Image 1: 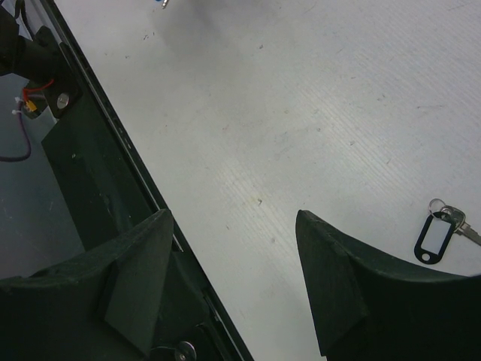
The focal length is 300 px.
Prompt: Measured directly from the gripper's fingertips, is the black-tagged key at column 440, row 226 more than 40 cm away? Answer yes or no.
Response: No.

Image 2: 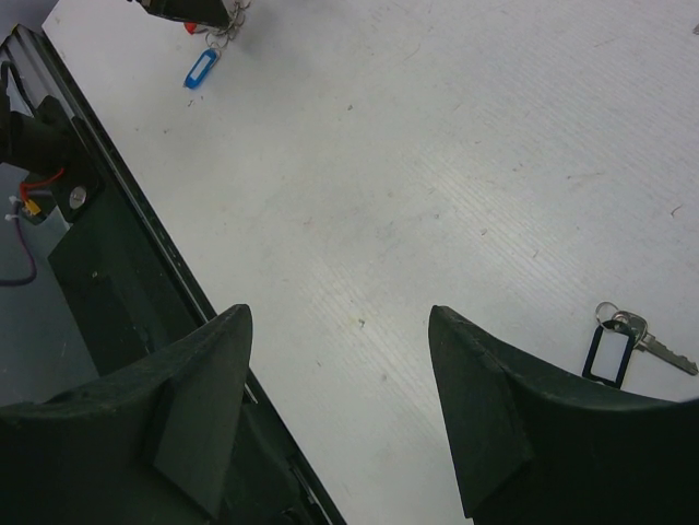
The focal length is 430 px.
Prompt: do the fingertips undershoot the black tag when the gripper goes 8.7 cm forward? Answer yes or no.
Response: No.

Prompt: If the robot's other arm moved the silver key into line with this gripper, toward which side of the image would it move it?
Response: Left.

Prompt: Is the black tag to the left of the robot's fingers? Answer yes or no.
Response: No.

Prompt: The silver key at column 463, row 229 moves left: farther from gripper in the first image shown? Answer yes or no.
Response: No.

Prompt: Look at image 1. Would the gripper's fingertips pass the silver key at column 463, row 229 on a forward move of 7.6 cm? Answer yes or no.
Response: Yes.

